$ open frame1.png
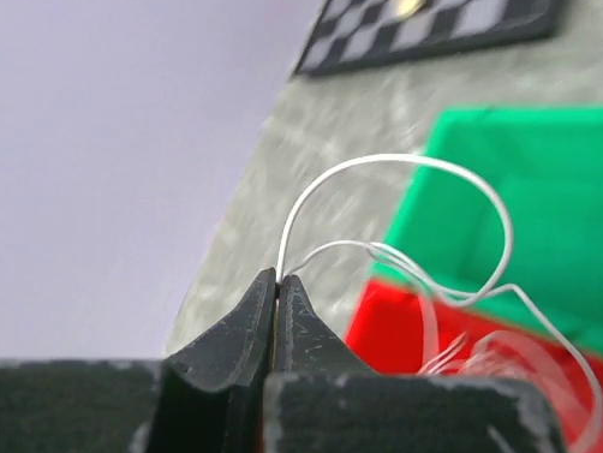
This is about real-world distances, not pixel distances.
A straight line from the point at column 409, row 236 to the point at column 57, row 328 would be 42.2 cm long.
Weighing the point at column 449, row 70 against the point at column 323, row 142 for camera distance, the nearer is the point at column 449, row 70.
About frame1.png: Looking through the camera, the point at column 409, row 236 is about 30.1 cm away.
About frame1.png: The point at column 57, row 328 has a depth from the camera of 52.3 cm.
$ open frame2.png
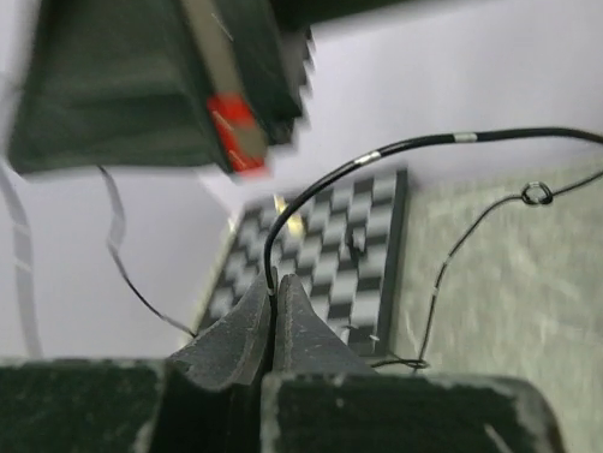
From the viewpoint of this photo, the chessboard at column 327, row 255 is 67.4 cm away.
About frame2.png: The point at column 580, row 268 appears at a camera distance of 49.0 cm.
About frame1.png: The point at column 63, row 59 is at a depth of 48.6 cm.
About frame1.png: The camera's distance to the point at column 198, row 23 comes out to 56.7 cm.
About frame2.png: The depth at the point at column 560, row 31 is 52.1 cm.
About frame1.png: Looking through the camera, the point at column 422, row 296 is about 26.8 cm away.
